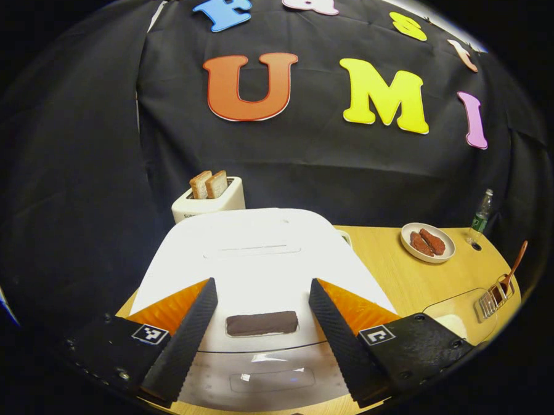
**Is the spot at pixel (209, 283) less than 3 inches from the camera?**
No.

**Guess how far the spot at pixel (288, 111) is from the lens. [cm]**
Around 57.3 centimetres.

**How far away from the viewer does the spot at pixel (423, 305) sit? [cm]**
Around 28.2 centimetres.

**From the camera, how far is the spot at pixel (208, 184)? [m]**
Around 0.413 metres.

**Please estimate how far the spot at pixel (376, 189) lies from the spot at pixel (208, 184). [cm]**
Around 57.4 centimetres.

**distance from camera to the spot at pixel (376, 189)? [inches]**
Around 25.8 inches.

